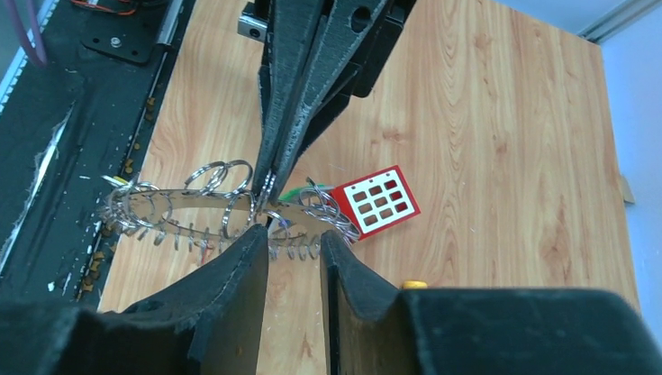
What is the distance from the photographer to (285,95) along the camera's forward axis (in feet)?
0.50

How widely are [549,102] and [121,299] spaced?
0.69 meters

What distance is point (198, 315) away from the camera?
0.221 feet

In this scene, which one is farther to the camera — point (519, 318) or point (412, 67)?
point (412, 67)

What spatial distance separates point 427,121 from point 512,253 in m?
0.21

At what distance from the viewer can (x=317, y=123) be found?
0.20 m

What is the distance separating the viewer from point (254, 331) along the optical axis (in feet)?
0.38

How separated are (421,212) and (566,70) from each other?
17.04 inches

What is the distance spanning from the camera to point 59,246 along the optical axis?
34.0 centimetres

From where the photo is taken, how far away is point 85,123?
37.8 centimetres

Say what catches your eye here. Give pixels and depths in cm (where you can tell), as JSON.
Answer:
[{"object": "keyring", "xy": [165, 206]}, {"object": "red grid card", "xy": [376, 202], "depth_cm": 44.0}]

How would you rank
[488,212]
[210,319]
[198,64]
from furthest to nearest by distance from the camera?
[488,212]
[198,64]
[210,319]

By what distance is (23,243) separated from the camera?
32.9 cm

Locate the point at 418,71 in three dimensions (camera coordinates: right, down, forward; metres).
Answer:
(0.126, -0.169, 0.572)

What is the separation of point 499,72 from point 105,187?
0.59m

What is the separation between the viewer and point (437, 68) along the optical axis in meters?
0.59

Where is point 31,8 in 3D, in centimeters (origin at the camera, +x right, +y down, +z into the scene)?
(-30.9, -18.5, 37.9)

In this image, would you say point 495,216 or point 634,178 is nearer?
point 495,216
